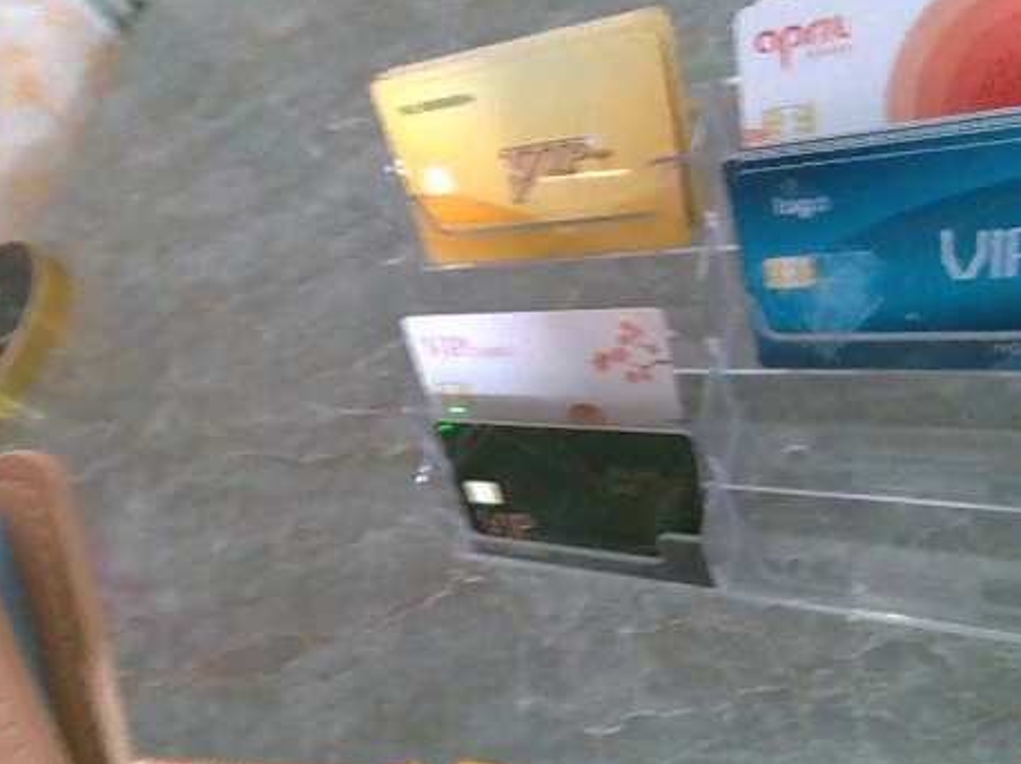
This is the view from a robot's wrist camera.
For a two-finger grasp, how wide is the gold card located at (x=538, y=145)?
approximately 5.8 cm
